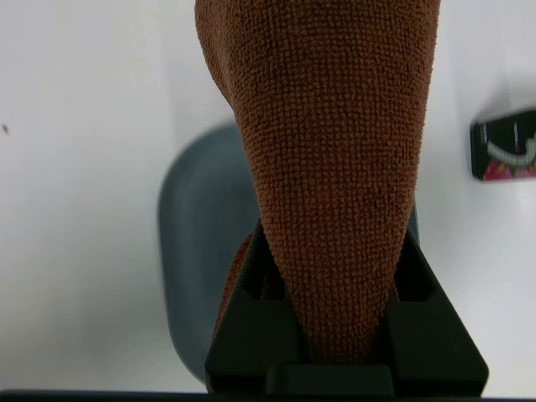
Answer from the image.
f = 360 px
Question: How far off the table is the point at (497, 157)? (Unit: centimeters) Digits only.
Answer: 2.5

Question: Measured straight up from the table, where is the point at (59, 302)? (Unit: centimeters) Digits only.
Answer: 0.0

